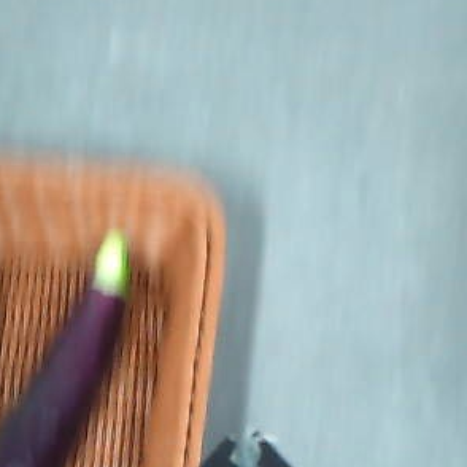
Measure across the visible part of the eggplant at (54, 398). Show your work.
Real size ~ 3.3 cm
Edge pixels: (29, 383), (87, 417)
Apparent size = sqrt((87 - 29)**2 + (417 - 383)**2) = 67 px
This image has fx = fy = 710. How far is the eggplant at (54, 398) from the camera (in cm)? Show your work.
Depth = focal length * real size / apparent size = 710 * 3.3 / 67 = 35.0 cm
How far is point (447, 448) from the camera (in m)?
0.406
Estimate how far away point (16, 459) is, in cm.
34.5
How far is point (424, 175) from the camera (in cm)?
46.2
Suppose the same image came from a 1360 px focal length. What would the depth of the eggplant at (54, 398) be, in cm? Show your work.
Depth = focal length * real size / apparent size = 1360 * 3.3 / 67 = 67.0 cm
